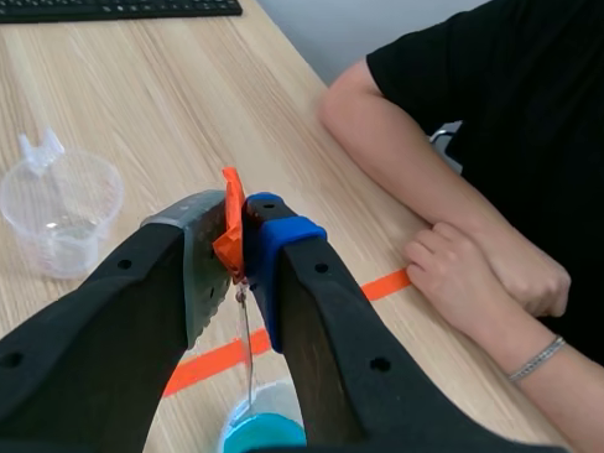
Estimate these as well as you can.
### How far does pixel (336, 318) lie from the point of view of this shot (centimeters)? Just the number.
7.6

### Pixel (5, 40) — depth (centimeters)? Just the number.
57.5

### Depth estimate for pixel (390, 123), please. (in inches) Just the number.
22.5

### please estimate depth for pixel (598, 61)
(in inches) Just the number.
18.8

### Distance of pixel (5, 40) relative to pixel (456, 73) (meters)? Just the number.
0.549

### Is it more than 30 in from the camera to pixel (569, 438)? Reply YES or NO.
NO

